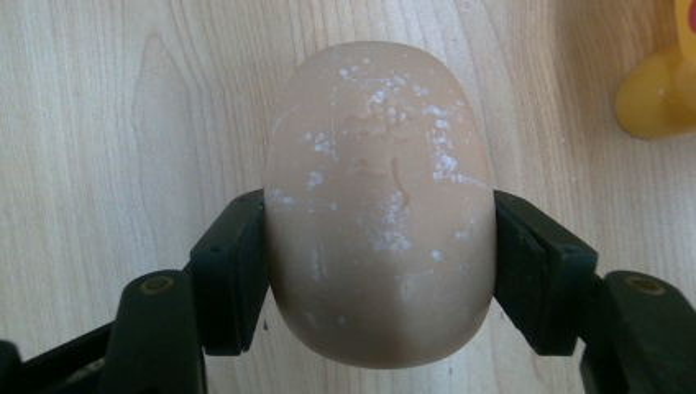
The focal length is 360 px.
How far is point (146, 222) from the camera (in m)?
0.13
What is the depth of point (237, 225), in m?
0.08
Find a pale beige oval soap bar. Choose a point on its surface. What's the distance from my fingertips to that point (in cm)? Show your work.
Where the fingertips would meet: pixel (375, 217), depth ≈ 11.2 cm
Pale beige oval soap bar: pixel (380, 209), depth ≈ 7.1 cm
Ahead = object depth − fingertip depth = 7.1 − 11.2 = -4.1 cm
Right of the fingertips ≈ -0.2 cm
Down from the fingertips ≈ -0.4 cm
Distance = √(ahead² + right² + down²) = √((-4.1)² + (-0.2)² + (-0.4)²) = 4.1 cm
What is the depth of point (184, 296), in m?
0.06
